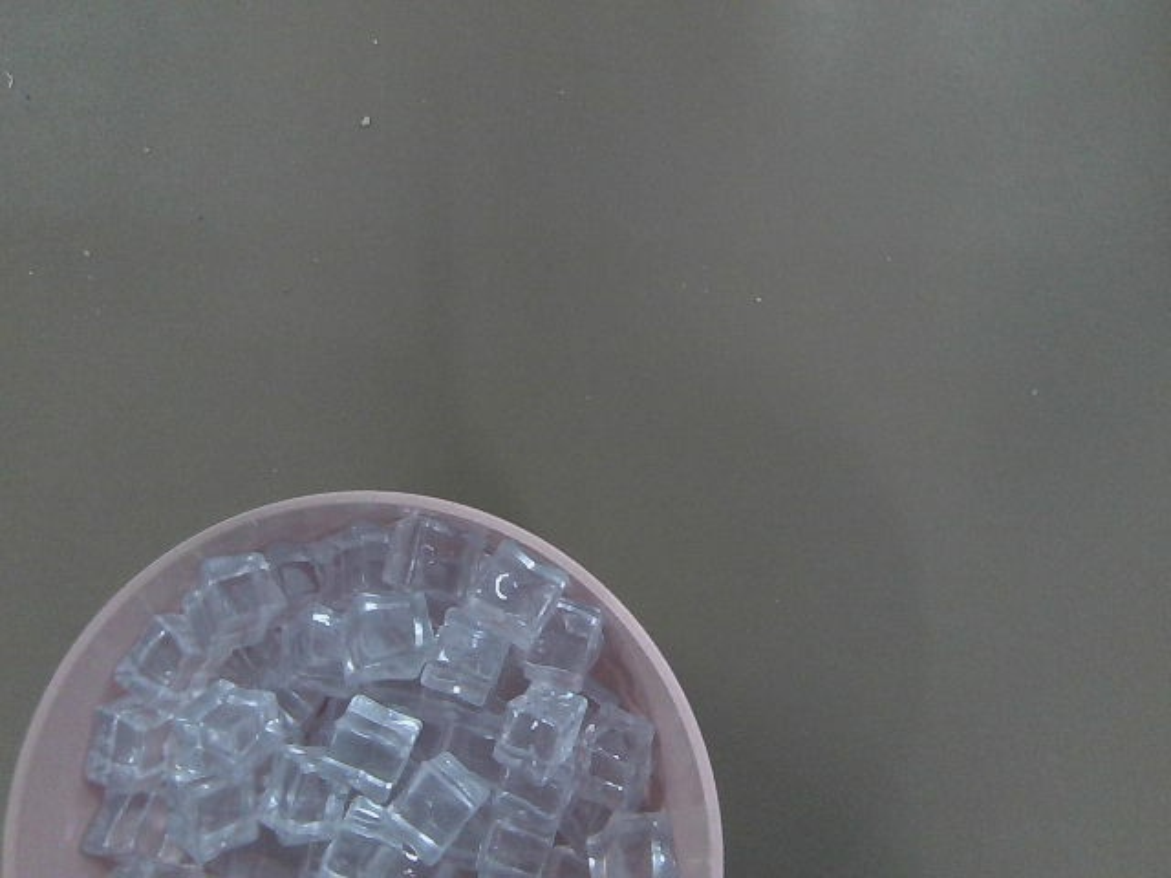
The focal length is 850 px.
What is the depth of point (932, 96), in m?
0.35
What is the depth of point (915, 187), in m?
0.34
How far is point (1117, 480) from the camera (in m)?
0.33
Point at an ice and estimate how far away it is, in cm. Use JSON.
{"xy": [632, 849], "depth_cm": 26.2}
